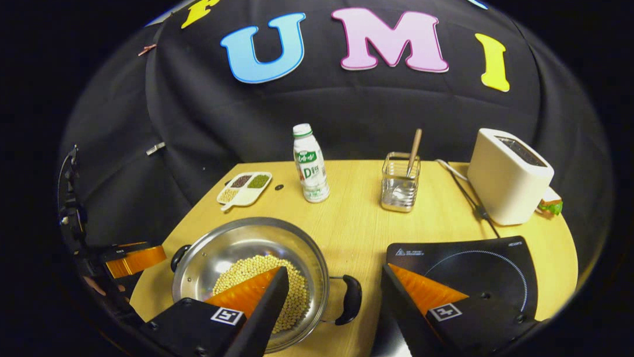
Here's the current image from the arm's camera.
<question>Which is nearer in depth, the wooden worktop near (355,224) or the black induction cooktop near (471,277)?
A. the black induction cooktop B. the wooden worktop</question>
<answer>A</answer>
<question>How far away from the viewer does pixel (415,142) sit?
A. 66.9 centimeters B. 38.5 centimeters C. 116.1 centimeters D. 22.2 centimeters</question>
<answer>B</answer>
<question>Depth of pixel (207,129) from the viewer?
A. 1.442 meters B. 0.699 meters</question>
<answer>B</answer>
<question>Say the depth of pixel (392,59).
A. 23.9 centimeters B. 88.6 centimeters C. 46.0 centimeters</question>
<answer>C</answer>
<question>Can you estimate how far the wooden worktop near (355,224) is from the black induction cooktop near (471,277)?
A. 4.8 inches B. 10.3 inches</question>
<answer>B</answer>
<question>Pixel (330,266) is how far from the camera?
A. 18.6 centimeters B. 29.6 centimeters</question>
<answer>B</answer>
